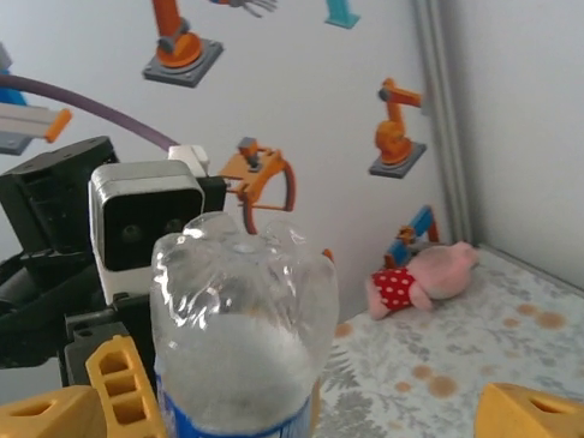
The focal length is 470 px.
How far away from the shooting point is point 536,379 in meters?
0.627

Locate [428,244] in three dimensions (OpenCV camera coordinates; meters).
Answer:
(0.281, 0.053, 0.979)

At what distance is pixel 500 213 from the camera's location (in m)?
0.933

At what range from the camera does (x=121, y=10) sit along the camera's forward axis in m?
0.649

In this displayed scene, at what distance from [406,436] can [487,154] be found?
54.6cm

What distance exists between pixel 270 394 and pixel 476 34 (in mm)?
830

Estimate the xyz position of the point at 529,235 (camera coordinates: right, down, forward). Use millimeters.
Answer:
(439, 31, 877)

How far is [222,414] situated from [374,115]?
2.521ft

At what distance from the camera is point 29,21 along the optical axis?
61.3 cm

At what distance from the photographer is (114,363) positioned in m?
0.184

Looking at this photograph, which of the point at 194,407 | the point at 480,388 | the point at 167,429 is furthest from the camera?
the point at 480,388

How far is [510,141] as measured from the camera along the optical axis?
0.830 meters

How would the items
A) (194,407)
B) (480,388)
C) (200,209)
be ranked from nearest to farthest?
(194,407)
(200,209)
(480,388)

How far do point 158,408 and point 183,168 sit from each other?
0.324 feet

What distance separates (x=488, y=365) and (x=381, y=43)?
1.765 ft

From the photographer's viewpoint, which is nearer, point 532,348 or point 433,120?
point 532,348

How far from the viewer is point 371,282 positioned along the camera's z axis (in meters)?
0.839

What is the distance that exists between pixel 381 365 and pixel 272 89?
1.542 feet

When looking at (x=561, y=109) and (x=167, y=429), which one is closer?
(x=167, y=429)

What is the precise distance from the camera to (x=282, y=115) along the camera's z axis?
780mm

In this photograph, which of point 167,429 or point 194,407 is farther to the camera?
point 167,429

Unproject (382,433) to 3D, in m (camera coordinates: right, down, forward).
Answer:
(0.122, 0.289, 0.625)

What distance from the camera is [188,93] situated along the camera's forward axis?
2.344 ft
